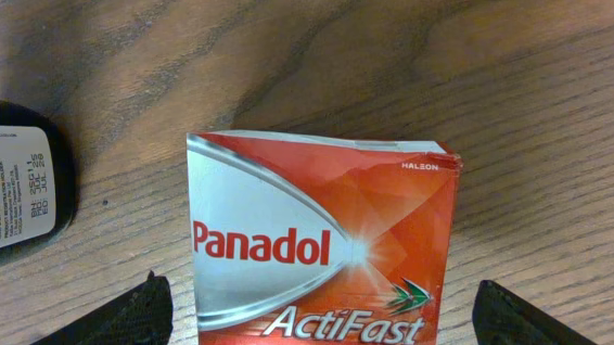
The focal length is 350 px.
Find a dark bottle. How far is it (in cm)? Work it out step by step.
Pixel: (25, 154)
Edge pixels: (27, 109), (27, 254)
Size in pixels = 254 - 109 = 145 px
Physical size ≈ 4.8 cm
Depth = focal length · physical size / size in pixels = 350 · 4.8 / 145 = 11.6 cm
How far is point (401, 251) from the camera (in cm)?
9.0
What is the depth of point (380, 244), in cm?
8.9
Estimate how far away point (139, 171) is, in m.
0.12
